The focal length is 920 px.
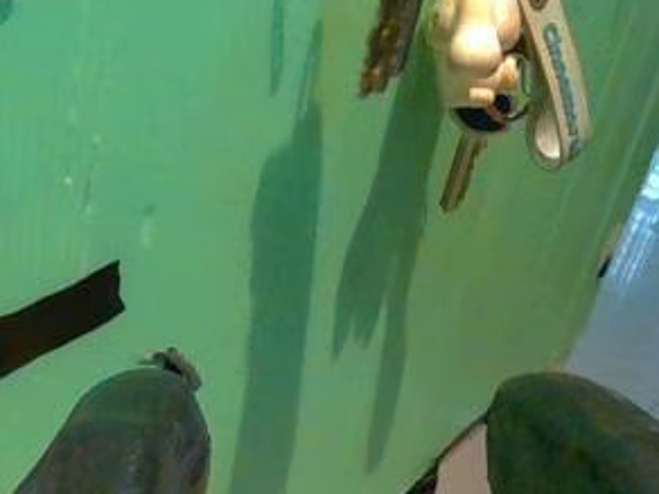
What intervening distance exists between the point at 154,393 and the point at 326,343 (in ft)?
0.774

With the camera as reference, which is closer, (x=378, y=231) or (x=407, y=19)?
(x=407, y=19)

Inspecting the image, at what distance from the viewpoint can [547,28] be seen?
0.287 m

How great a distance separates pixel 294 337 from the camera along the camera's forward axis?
29.7cm

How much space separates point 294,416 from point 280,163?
4.25 inches

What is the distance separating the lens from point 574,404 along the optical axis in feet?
0.283

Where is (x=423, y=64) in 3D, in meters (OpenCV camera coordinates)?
(0.029, -0.057, 0.295)

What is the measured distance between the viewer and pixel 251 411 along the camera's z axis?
29.1 centimetres

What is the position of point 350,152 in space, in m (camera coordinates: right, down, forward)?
(0.006, -0.028, 0.278)

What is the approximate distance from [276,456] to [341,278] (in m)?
0.068

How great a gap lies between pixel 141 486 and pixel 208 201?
0.164 meters

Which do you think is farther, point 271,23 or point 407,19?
point 407,19

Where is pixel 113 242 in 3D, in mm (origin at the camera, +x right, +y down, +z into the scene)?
(-49, -1, 206)

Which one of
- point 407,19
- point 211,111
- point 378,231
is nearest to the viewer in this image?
point 211,111

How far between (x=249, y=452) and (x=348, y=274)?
0.069 metres

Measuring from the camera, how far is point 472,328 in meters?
0.453

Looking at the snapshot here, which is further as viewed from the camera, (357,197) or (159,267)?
(357,197)

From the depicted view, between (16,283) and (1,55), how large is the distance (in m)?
0.048

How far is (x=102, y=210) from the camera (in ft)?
0.653

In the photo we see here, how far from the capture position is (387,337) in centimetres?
36.3

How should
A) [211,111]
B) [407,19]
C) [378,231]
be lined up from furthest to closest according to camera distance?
[378,231], [407,19], [211,111]

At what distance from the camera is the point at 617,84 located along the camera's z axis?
488mm

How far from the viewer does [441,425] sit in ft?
1.565
